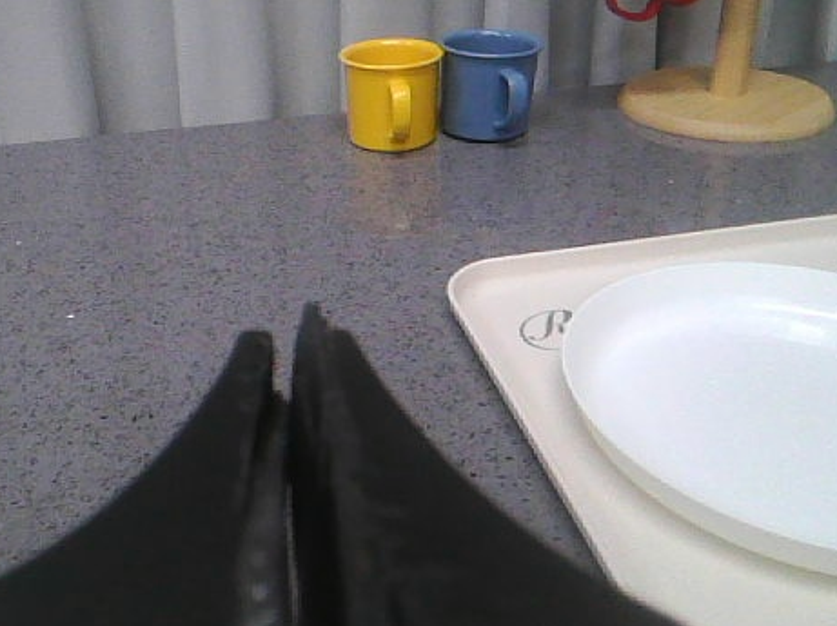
Would shoving the wooden mug tree at (727, 102) leftward bring it closer to the middle of the picture? Answer: yes
To keep the wooden mug tree at (727, 102) in the shot while discarding one half, right or left, which half goes? Answer: left
